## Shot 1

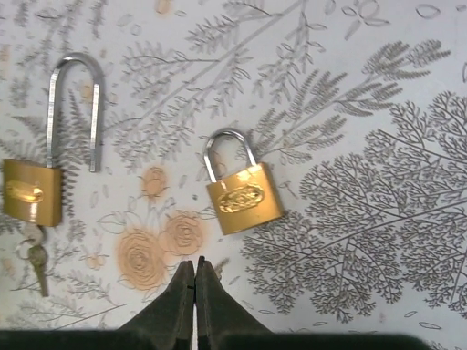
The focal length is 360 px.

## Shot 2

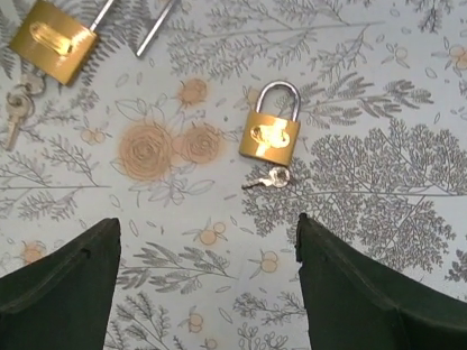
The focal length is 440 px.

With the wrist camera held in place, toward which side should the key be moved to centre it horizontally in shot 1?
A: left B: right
B
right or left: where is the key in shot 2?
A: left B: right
A
